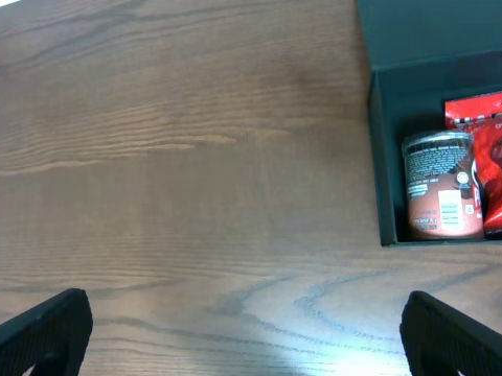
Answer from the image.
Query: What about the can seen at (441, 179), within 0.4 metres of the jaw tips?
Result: Yes
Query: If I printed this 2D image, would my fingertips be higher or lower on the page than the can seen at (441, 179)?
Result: Lower
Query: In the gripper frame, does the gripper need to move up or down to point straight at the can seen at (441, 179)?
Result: Down
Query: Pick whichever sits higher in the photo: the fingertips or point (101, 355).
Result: The fingertips
